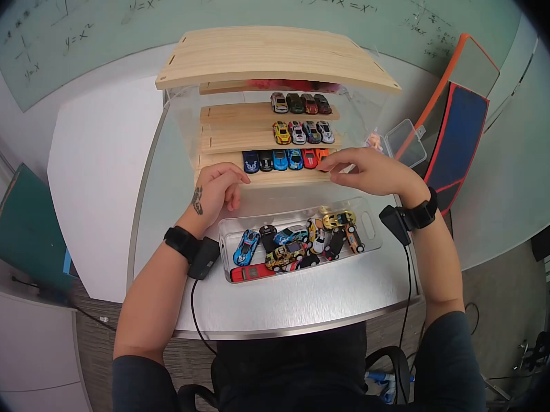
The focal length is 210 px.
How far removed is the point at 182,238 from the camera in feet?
0.995

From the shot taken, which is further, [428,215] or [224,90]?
[224,90]

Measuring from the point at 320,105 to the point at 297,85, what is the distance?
66 millimetres

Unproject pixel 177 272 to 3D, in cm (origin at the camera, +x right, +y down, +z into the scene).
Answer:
(-14.8, 10.2, 28.7)

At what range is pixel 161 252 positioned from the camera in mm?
284

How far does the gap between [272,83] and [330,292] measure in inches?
15.99

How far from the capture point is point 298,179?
44.1 centimetres

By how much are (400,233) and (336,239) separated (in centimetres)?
11.7

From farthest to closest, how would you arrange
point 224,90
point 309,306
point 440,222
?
point 224,90 > point 309,306 > point 440,222

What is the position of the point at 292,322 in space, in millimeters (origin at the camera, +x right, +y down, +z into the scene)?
(31, 195, 316)

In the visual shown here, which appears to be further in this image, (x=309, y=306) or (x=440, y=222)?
(x=309, y=306)

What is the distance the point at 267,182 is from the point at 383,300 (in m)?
0.336

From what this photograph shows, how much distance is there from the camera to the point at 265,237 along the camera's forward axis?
36.0 centimetres

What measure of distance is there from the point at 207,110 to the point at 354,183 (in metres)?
0.315

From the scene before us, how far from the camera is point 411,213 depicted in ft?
0.889

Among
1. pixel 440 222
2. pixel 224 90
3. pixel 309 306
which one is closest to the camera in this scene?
pixel 440 222

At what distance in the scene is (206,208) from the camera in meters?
0.317

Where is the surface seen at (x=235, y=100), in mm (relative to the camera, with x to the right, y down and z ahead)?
(-106, -290, 522)

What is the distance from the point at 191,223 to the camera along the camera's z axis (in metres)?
0.317

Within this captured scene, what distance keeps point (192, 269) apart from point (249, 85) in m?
0.359

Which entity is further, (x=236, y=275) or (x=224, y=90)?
(x=224, y=90)

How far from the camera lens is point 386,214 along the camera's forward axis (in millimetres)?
298

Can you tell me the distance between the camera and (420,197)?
249 millimetres
